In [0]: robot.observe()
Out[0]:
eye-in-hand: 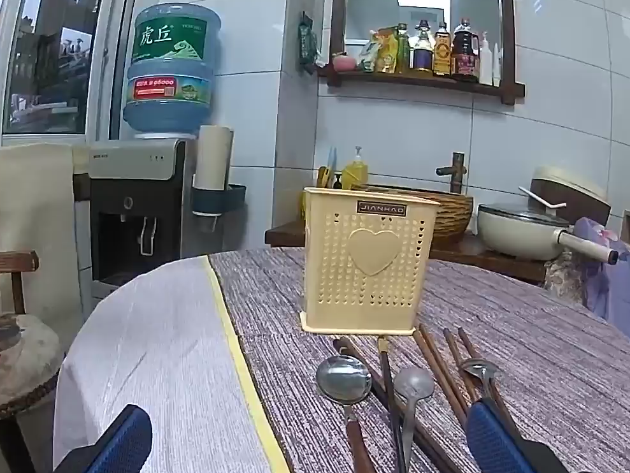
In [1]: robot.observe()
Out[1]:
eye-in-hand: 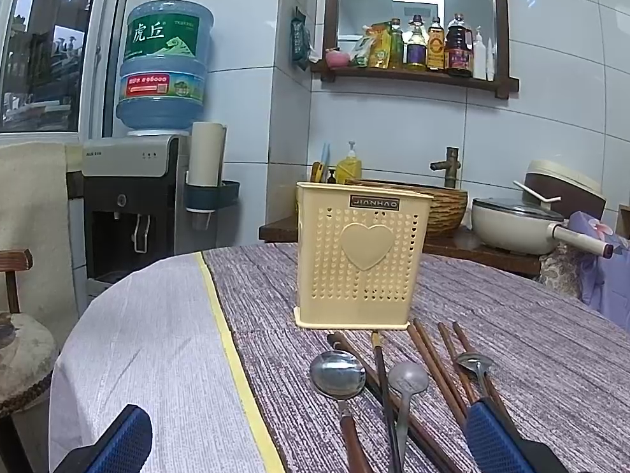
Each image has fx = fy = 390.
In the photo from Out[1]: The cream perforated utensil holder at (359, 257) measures 131 mm across.
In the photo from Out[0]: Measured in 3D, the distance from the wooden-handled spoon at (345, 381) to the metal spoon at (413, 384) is 59 mm.
